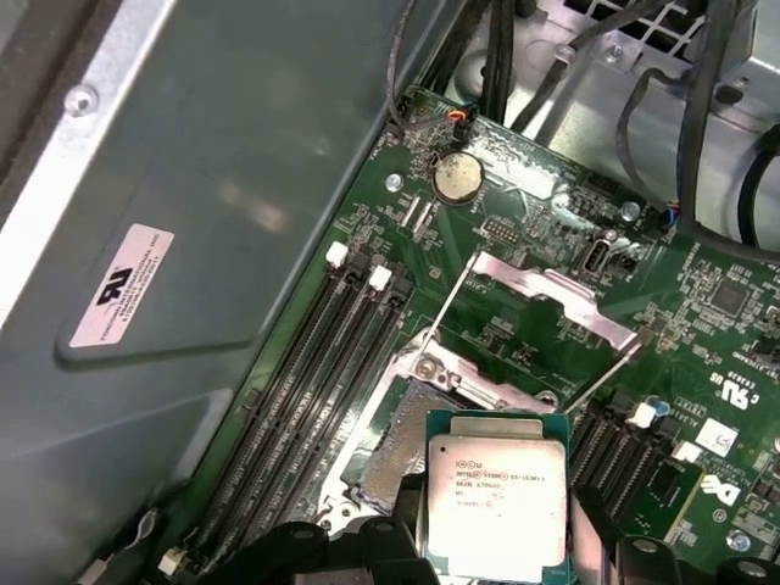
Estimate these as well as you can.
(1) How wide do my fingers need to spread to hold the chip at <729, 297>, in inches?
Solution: 0.5 in
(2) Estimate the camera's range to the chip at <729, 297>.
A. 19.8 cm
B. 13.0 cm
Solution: A.
